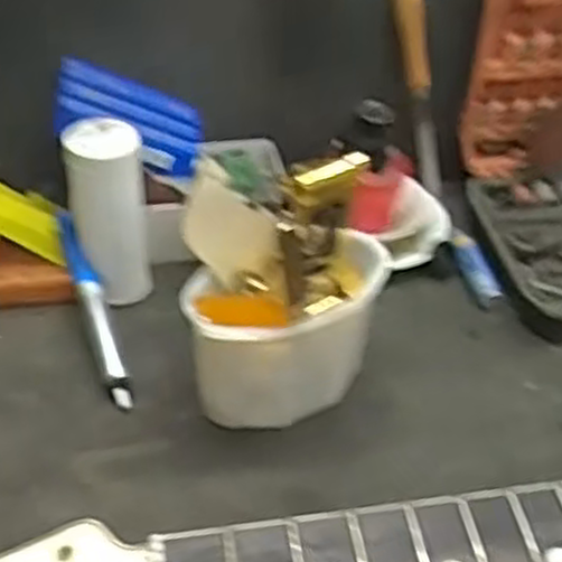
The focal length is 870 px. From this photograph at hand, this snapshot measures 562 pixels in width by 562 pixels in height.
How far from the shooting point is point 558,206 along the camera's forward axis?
78.7 cm

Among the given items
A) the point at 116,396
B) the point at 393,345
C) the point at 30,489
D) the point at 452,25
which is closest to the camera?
the point at 30,489

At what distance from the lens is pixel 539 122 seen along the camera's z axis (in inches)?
31.00

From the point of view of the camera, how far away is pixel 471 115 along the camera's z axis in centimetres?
78.0

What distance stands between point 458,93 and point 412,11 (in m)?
0.084

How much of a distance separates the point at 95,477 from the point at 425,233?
35.2 cm

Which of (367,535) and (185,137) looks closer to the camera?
(367,535)

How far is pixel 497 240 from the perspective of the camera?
2.398 ft

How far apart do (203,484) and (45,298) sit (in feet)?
0.672

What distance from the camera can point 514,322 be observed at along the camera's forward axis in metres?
0.687

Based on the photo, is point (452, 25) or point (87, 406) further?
point (452, 25)

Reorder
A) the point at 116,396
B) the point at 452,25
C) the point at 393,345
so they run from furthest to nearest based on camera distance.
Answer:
the point at 452,25, the point at 393,345, the point at 116,396

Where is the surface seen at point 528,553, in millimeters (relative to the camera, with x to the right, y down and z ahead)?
(121, 134, 421)

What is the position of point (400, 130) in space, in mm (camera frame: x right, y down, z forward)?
(99, -123, 762)

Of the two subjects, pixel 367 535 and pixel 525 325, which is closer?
pixel 367 535

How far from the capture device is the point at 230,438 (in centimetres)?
59.7

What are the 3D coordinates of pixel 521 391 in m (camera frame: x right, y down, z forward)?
(0.172, 0.081, 0.632)

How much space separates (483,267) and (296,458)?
0.237 metres

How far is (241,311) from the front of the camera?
0.531 m

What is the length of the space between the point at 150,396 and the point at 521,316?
29.4 centimetres

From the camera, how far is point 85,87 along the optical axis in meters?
0.699

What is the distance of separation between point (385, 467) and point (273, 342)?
12.9 centimetres

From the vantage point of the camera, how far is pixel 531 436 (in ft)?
2.000
